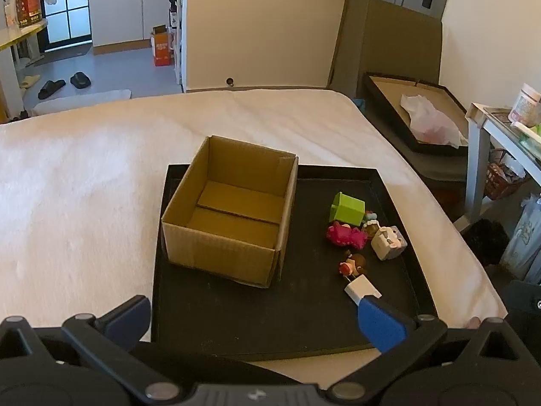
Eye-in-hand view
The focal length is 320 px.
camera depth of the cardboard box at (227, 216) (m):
0.526
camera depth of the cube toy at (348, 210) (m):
0.519
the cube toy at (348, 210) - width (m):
0.058
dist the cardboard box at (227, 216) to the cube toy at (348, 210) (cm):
20.3
